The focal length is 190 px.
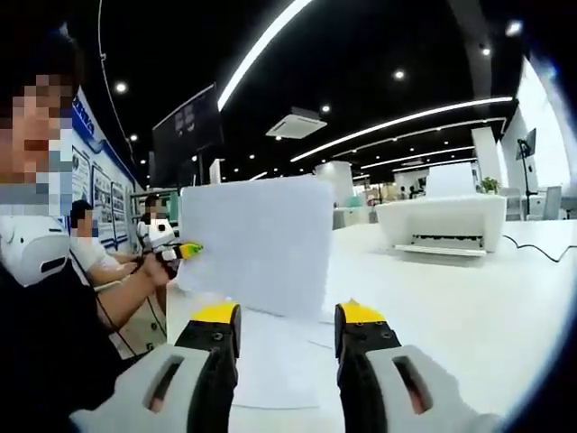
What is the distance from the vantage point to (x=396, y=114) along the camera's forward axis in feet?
10.897

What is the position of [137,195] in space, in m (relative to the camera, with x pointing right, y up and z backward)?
(-4.021, 0.656, -3.891)

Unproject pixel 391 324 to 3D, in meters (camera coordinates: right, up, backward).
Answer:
(0.140, -0.141, -0.200)

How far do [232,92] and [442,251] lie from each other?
271.4 centimetres

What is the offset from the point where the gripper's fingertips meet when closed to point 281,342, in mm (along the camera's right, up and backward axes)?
(-19, -102, -80)

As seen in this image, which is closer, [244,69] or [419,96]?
[244,69]

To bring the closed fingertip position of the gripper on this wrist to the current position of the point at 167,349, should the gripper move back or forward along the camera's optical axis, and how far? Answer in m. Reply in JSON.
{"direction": "back", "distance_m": 0.077}

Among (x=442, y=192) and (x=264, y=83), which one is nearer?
(x=442, y=192)

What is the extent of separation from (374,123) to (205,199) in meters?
4.724

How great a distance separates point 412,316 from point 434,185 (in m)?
0.647

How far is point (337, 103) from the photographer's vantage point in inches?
122.48

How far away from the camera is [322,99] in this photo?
2999mm

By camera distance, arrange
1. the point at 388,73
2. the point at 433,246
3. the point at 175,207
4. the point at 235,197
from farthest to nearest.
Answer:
1. the point at 388,73
2. the point at 175,207
3. the point at 433,246
4. the point at 235,197

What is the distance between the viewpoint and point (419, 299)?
23.2 centimetres

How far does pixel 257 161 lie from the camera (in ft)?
18.390

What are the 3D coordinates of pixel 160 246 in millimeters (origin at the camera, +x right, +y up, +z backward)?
(-291, -62, -363)

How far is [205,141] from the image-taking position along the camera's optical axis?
826mm

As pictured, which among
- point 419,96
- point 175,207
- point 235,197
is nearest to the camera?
point 235,197

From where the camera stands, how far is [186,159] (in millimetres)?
902

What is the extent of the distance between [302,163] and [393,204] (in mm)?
5447

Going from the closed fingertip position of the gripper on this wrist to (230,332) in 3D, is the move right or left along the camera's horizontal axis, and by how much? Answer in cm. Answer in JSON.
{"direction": "left", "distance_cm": 3.9}

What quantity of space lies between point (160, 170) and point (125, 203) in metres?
3.779

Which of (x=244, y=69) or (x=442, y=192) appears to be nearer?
(x=442, y=192)

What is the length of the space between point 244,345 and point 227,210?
236mm

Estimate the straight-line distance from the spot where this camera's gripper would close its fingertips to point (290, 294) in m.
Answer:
0.171

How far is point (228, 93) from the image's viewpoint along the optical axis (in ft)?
6.763

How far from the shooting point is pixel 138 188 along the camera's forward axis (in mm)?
4569
